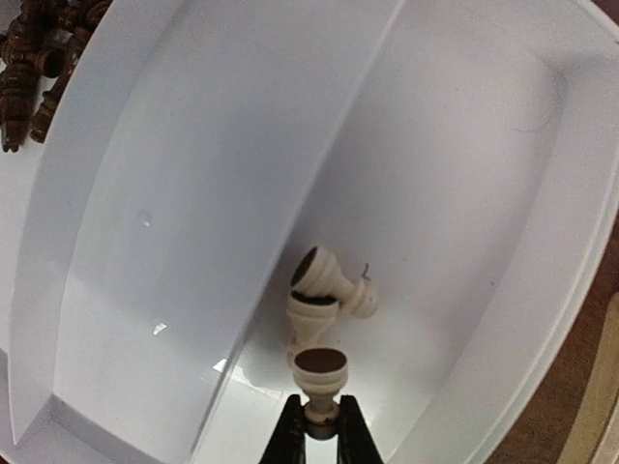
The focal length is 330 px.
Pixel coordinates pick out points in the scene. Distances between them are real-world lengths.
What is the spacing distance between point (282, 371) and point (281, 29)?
4.90 inches

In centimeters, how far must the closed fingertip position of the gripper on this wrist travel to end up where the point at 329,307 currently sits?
3.3

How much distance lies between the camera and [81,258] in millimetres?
107

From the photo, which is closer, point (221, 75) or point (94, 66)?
point (94, 66)

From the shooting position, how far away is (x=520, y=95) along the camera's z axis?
0.103 m

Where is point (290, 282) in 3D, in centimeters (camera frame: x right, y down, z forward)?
(-0.9, 1.4, 10.9)

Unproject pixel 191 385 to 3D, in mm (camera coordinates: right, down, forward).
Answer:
(-50, 56, 113)

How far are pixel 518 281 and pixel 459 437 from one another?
0.190 feet

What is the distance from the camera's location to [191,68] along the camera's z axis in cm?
10.0

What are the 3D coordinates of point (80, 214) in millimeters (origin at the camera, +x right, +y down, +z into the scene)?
(-92, -11, 104)

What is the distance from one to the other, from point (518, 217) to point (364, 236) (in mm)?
62

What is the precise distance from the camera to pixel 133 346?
111 millimetres

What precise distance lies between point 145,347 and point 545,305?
0.142 meters

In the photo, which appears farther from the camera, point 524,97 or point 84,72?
point 524,97

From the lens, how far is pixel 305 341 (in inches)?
3.96

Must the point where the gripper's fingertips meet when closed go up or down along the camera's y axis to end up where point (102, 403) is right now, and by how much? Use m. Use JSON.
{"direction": "down", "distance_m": 0.021}

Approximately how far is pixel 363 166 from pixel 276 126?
3.2cm

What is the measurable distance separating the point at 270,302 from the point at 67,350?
3.96 inches

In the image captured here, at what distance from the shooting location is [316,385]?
8.2cm

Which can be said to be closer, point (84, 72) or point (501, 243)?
point (84, 72)

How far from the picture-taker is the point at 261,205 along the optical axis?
4.18 inches

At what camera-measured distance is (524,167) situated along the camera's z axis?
0.347 feet

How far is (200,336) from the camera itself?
0.111 meters

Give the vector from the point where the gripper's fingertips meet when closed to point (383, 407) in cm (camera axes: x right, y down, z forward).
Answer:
(2.5, 1.2, 2.2)

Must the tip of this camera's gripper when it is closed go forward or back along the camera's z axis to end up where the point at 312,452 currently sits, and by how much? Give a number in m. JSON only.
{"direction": "forward", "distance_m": 0.024}
